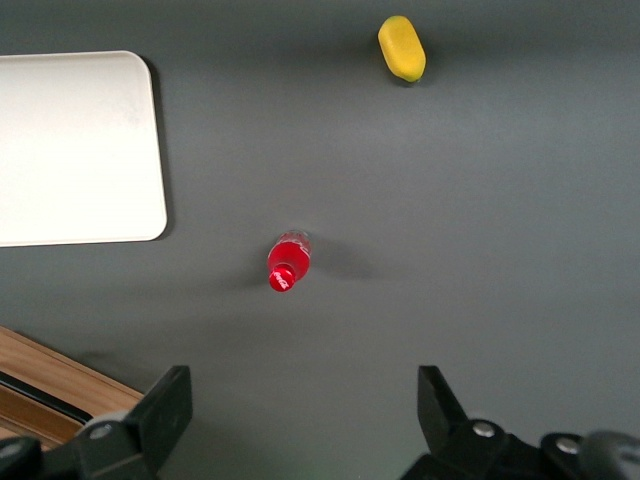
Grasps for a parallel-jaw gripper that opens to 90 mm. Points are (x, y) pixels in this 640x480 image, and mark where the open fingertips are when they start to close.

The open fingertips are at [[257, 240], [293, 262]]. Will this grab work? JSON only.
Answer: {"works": false, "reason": "finger_hits_object"}

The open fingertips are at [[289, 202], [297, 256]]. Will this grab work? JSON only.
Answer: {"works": false, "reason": "misses"}

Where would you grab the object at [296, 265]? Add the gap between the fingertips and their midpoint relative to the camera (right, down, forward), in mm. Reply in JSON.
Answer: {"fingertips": [[266, 258], [303, 280]], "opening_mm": 48, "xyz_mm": [-44, 33, 437]}

